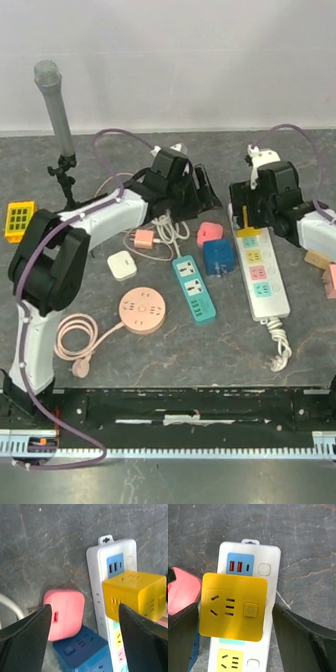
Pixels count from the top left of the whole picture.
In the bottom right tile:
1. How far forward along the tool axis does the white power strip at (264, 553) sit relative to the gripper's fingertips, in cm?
7.3
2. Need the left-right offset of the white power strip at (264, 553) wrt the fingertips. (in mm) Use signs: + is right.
+36
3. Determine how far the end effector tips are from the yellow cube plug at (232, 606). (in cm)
1.2
